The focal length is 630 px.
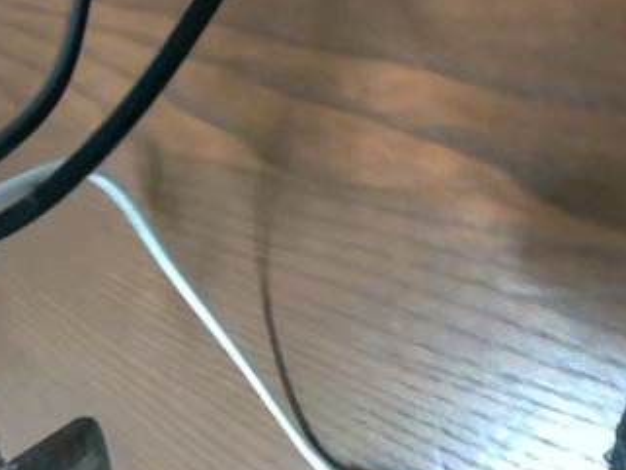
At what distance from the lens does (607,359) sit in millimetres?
117

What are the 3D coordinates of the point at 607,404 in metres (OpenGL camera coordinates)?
(0.056, -0.032, -0.117)

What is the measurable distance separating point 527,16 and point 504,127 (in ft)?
0.075

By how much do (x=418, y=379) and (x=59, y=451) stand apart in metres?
0.087

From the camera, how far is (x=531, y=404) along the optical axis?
0.128 m

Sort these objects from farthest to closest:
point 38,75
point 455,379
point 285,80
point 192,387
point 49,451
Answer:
point 38,75
point 192,387
point 285,80
point 455,379
point 49,451

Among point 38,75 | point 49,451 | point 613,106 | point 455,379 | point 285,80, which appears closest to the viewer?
point 49,451

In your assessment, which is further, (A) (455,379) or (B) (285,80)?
(B) (285,80)

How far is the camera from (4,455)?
325 mm

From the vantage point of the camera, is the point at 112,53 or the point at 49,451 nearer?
the point at 49,451

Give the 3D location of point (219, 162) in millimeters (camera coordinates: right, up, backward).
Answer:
(-29, 22, -199)

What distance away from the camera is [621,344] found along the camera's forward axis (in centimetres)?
11.5

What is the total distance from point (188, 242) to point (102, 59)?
0.089 metres

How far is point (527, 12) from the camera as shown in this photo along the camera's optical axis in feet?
0.420

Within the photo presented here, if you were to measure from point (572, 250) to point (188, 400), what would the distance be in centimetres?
14.0

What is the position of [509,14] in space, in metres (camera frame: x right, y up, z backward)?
(0.041, 0.046, -0.131)

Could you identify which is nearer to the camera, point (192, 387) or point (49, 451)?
point (49, 451)

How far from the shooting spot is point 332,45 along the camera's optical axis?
0.543ft

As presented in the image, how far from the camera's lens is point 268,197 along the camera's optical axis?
0.601 ft

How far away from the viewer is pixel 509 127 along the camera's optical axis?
131 millimetres

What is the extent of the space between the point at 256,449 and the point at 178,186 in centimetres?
8.9

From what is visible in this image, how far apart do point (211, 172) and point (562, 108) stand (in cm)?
11.3

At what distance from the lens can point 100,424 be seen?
255mm
